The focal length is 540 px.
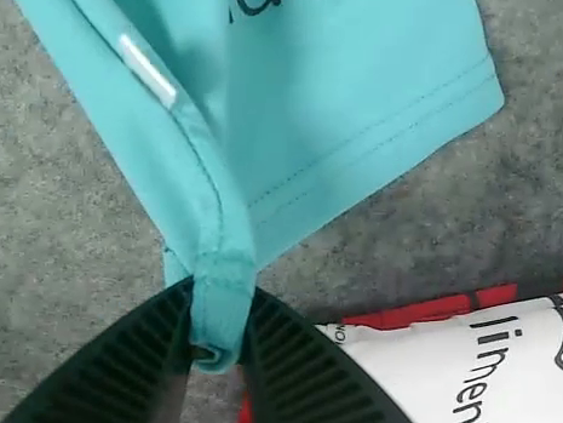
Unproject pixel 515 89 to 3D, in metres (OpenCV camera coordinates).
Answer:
(0.084, -0.044, 0.201)

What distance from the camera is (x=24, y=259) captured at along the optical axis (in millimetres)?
203

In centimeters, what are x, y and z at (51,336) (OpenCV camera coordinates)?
(-9.2, 5.0, 21.7)

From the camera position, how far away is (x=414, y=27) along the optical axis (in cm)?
17.4

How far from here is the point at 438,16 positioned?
17.4 cm

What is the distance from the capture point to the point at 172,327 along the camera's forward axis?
4.32 inches

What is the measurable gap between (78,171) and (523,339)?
171mm

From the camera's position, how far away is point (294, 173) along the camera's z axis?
177mm

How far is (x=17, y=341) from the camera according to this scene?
21.6cm

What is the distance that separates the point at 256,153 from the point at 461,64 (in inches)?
2.95

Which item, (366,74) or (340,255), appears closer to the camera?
(366,74)

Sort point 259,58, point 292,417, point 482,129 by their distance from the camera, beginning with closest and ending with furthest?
point 292,417, point 259,58, point 482,129

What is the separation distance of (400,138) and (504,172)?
54 millimetres

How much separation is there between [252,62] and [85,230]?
9.2 centimetres

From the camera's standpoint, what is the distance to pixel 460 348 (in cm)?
19.8

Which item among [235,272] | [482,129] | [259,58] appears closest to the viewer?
[235,272]

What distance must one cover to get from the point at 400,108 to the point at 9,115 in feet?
0.433

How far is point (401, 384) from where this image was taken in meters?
0.197

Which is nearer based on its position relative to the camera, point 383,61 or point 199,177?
point 199,177

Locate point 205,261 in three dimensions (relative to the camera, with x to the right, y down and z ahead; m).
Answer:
(-0.018, 0.012, 0.126)

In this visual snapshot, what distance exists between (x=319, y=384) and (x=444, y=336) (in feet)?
0.376

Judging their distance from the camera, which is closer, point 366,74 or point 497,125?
point 366,74

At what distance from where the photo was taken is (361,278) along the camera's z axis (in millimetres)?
225
